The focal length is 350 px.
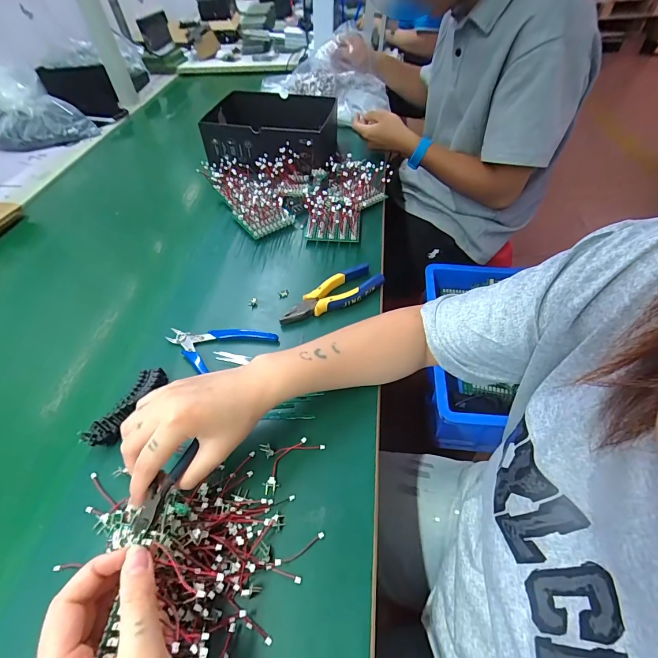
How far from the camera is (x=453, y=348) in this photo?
36.0 centimetres

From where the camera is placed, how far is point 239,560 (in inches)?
11.41

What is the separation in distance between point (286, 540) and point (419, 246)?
683 mm

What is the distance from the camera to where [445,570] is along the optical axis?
1.294 ft

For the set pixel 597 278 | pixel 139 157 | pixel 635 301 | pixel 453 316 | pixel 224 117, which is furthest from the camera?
pixel 139 157

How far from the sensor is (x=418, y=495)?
1.528ft

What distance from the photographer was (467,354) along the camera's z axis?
35.0cm

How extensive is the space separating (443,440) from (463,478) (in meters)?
0.201

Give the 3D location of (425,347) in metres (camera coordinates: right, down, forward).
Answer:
(0.109, 0.021, 0.395)

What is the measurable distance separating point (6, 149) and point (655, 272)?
1.221 m

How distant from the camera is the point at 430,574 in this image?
16.77 inches

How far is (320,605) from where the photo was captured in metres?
0.281

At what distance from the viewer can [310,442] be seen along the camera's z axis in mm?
361

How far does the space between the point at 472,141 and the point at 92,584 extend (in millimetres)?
817

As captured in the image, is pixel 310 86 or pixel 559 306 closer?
pixel 559 306

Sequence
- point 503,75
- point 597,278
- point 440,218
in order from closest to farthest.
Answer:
point 597,278 < point 503,75 < point 440,218

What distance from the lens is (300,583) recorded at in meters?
0.287

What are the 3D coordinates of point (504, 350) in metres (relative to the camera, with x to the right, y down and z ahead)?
(0.157, 0.019, 0.312)

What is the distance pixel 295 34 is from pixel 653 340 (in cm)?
125.8

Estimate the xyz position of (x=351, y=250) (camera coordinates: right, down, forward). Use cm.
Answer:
(3.6, -12.7, 56.4)

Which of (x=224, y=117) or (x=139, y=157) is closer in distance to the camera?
(x=224, y=117)

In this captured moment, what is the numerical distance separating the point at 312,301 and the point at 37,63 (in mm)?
1167

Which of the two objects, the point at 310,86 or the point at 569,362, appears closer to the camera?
the point at 569,362
